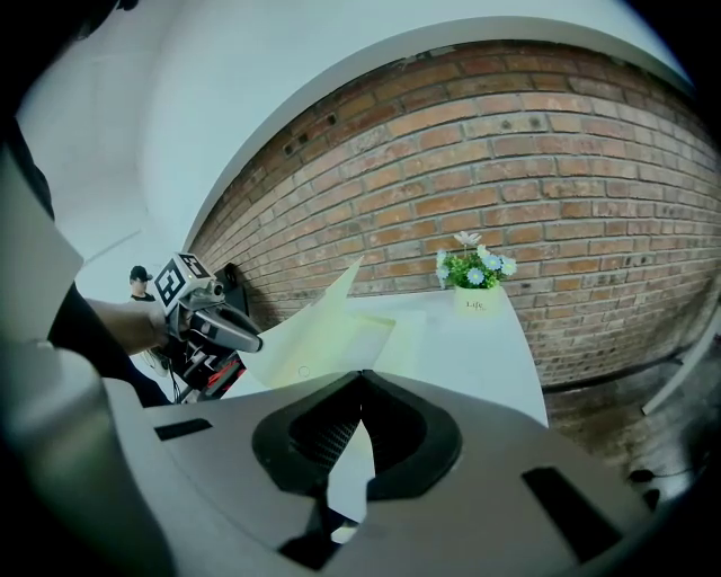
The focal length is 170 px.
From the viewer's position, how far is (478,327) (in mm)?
368

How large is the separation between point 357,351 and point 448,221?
448 mm

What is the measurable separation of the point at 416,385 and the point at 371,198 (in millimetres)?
529

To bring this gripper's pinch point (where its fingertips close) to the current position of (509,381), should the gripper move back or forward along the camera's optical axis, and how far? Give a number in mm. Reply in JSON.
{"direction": "forward", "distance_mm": 126}

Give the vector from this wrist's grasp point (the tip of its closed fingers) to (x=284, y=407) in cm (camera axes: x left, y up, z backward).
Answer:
(2.5, 0.5, 4.8)

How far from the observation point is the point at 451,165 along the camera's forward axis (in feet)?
1.19

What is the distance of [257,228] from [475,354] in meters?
0.99

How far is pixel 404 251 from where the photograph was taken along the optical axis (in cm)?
54.4

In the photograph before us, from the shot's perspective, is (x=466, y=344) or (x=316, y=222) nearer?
(x=466, y=344)

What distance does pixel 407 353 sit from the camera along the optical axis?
1.278ft

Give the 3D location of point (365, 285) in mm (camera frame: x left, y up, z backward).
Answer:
(-13, 13, -679)

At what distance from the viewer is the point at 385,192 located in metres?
0.47

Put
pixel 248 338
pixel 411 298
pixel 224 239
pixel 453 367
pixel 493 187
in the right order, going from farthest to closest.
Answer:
pixel 224 239 → pixel 411 298 → pixel 493 187 → pixel 453 367 → pixel 248 338

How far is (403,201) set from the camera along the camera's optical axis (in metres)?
0.46

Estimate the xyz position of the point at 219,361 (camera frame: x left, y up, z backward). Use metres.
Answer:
(2.124, -1.073, -1.995)

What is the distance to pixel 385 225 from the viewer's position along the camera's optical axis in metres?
0.52

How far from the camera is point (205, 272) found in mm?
226

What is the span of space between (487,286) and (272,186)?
0.82 metres

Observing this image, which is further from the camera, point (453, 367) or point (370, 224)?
point (370, 224)

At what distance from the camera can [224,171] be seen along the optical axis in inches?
19.04

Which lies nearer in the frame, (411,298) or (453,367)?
(453,367)

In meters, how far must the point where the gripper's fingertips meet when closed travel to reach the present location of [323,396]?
0.04

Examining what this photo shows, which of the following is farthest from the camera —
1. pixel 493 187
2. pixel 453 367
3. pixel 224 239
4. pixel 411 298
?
pixel 224 239

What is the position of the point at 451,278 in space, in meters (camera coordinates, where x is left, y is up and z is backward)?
(-0.224, 0.025, -0.403)

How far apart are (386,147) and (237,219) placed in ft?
2.77

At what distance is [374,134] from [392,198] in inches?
7.70

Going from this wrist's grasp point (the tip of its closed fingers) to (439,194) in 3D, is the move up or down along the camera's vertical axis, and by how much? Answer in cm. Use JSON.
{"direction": "up", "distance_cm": 31.4}
